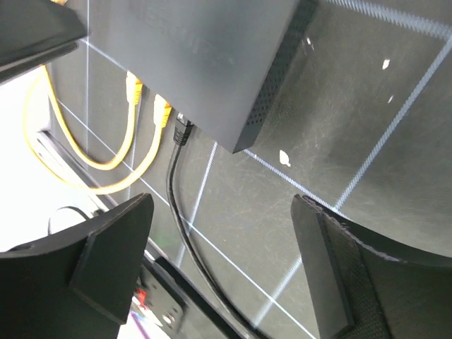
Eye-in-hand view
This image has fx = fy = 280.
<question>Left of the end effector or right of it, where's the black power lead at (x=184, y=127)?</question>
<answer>left</answer>
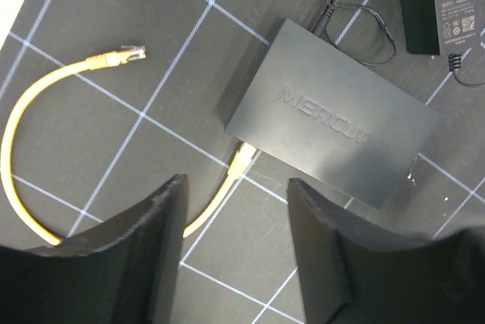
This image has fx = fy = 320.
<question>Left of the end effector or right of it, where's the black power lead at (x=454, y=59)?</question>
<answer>right</answer>
